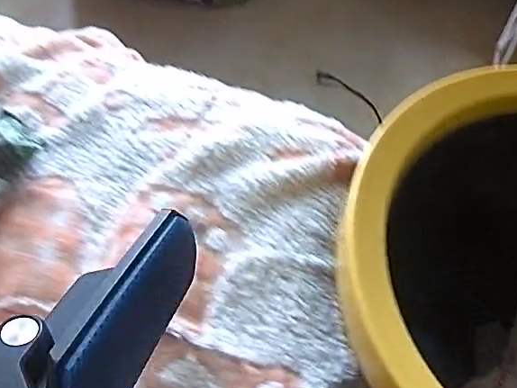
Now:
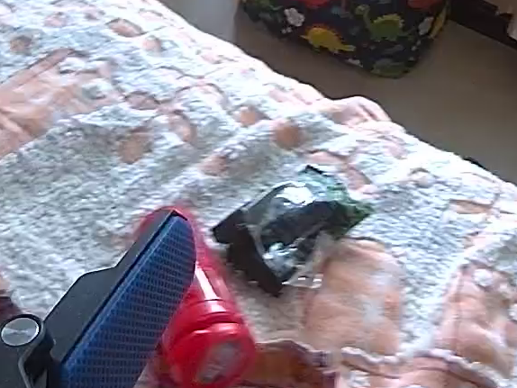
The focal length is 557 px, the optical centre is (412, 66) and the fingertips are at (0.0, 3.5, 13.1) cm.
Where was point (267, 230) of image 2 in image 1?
out of view
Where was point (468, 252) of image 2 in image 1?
[154, 175]
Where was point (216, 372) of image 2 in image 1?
out of view
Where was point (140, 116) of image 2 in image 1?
out of view
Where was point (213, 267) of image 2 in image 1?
out of view
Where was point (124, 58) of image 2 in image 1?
out of view
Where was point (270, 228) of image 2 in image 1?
out of view
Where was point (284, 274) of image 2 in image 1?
out of view
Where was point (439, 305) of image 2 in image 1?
[109, 240]
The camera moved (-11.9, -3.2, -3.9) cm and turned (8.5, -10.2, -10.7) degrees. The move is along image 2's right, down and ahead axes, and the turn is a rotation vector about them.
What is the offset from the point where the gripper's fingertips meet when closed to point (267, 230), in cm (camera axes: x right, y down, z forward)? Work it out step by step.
Match in image 1: out of view, so can't triangulate
Estimated depth ≈ 24.8 cm
Right of the camera ≈ -6.9 cm
Down from the camera ≈ 7.7 cm
Offset = (right, down, depth) - fingertips = (-6.9, 7.7, 24.8) - (0.0, 3.5, 13.1) = (-6.9, 4.2, 11.7) cm
Between the fingers? no
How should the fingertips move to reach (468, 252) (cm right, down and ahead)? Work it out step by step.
Match in image 1: (154, 175)
Lens distortion: too large to triangulate
Estimated depth ≈ 28.6 cm
Right of the camera ≈ 3.0 cm
Down from the camera ≈ 10.0 cm
Offset = (right, down, depth) - fingertips = (3.0, 10.0, 28.6) - (0.0, 3.5, 13.1) = (3.0, 6.5, 15.5) cm
Between the fingers? no
